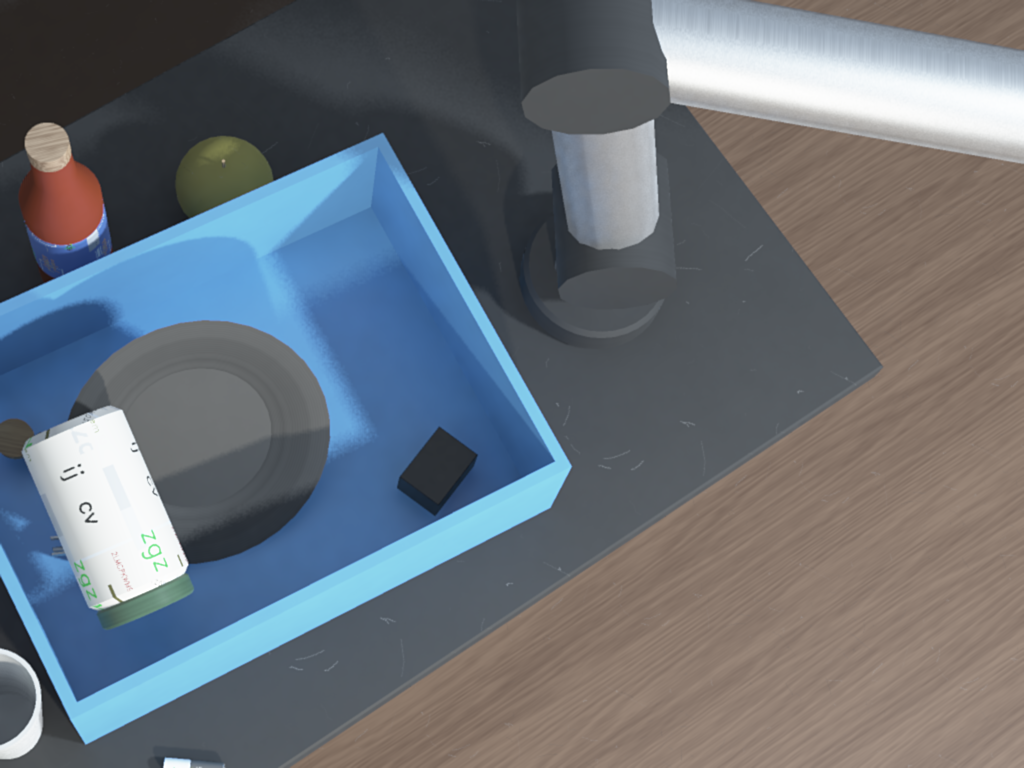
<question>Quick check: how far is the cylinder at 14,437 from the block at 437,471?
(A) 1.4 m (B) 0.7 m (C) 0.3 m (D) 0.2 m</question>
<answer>(C) 0.3 m</answer>
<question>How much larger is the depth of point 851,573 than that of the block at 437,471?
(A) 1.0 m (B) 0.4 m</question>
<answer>(A) 1.0 m</answer>
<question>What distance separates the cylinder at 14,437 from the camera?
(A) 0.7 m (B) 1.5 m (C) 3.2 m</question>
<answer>(B) 1.5 m</answer>
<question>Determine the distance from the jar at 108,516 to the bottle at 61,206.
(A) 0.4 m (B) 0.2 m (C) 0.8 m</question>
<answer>(B) 0.2 m</answer>
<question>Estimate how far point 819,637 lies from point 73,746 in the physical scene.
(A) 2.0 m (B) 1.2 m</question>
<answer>(B) 1.2 m</answer>
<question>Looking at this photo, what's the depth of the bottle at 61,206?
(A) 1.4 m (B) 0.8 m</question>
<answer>(A) 1.4 m</answer>
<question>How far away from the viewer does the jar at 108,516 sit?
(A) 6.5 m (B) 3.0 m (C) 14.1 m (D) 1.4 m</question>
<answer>(D) 1.4 m</answer>
